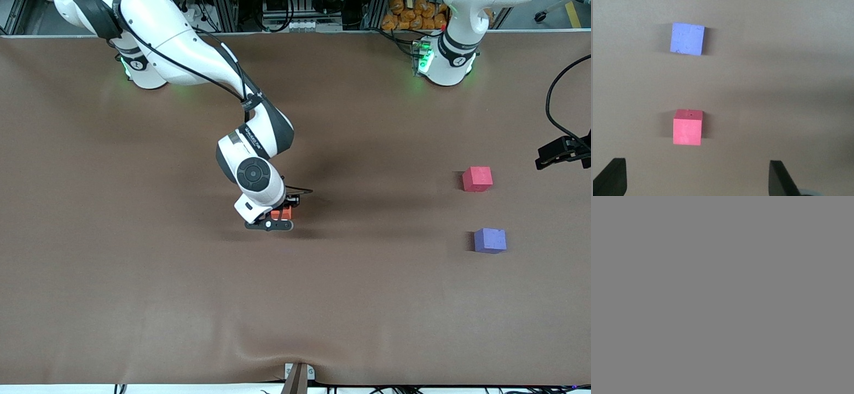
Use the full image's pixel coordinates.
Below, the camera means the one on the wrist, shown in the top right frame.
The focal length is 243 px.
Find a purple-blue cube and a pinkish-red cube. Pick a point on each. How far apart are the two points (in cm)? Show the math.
Purple-blue cube: pixel (687, 39), depth: about 47.7 cm
Pinkish-red cube: pixel (687, 128), depth: about 51.9 cm
Offset across the image: about 18.2 cm
Depth offset = 51.9 - 47.7 = 4.2 cm
Straight-line distance = sqrt(offset across the image^2 + depth offset^2) = sqrt(18.2^2 + 4.2^2) = 18.7 cm
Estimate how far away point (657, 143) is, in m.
0.59
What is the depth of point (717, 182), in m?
0.61
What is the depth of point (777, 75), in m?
0.55
